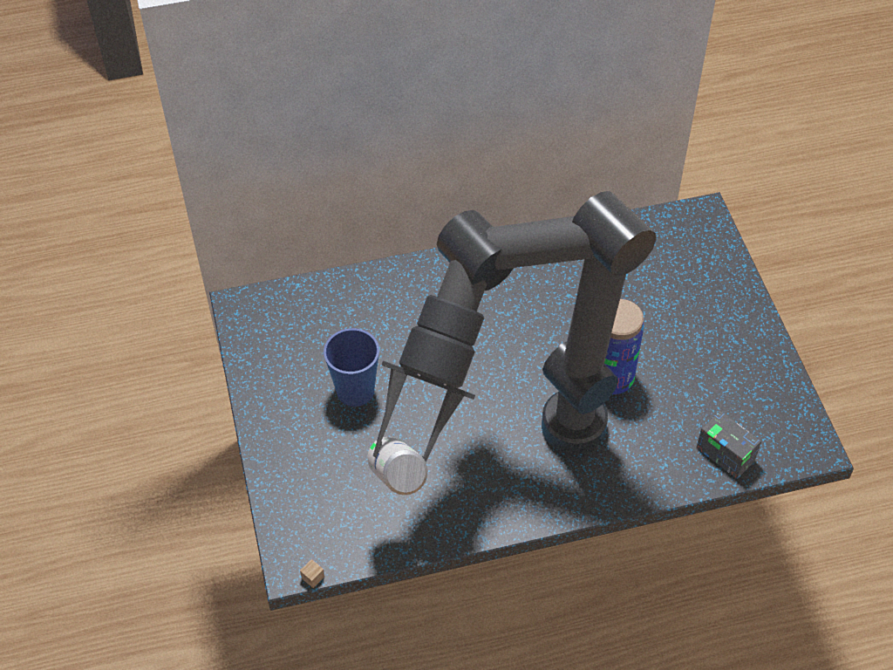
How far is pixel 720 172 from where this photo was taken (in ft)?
10.347

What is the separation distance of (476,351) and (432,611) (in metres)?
0.690

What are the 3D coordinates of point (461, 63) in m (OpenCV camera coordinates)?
(0.022, -0.397, 2.073)

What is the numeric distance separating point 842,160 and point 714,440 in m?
1.484

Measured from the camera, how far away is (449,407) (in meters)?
1.710

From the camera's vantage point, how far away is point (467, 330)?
168.6cm

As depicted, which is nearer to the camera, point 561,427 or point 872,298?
point 561,427

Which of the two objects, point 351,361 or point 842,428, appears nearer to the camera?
point 351,361

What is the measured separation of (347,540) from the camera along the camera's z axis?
1.858m

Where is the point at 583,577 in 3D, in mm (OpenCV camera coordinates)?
(249, 439, 2574)

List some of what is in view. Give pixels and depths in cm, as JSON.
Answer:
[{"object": "can", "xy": [398, 466], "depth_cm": 164.4}, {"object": "box", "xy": [728, 444], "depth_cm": 188.2}]

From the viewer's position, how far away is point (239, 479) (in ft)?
8.851

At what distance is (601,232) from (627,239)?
0.110 ft

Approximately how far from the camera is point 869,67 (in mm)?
3347

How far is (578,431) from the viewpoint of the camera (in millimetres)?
1913

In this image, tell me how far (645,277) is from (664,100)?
31.9 cm

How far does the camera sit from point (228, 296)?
2.096 meters

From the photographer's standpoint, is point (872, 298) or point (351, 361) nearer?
point (351, 361)
